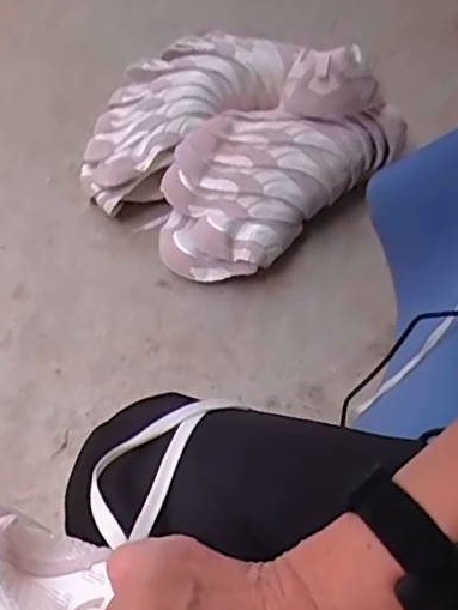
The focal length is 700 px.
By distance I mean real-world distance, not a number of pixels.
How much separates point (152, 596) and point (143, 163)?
31.30 inches

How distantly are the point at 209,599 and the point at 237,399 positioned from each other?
0.622m

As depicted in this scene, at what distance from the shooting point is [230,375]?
907 mm

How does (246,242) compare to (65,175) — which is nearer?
(246,242)

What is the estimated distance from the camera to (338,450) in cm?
40.0

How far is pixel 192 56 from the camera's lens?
1.093 meters

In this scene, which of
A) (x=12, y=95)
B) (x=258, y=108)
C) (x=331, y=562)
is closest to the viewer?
(x=331, y=562)

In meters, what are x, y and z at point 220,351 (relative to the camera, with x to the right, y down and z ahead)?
(-0.012, 0.064, 0.942)

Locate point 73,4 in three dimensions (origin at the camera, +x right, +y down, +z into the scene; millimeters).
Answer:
(-281, -542, 1303)

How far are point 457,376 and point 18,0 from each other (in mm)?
1106

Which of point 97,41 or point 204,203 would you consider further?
point 97,41

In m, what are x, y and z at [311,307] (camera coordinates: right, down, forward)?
(0.112, 0.004, 0.953)

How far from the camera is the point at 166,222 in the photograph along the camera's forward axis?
3.330 feet

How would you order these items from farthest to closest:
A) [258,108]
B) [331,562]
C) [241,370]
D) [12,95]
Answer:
1. [12,95]
2. [258,108]
3. [241,370]
4. [331,562]

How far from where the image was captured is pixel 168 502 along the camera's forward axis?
1.152ft

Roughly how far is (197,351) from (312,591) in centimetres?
69.7

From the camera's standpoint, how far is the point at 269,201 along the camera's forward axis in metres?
0.961

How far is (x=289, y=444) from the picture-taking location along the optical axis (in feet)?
1.316

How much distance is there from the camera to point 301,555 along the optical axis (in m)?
0.270

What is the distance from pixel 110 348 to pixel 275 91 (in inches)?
18.35

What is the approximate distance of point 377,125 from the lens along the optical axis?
3.380 feet

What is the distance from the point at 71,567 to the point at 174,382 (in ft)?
1.805
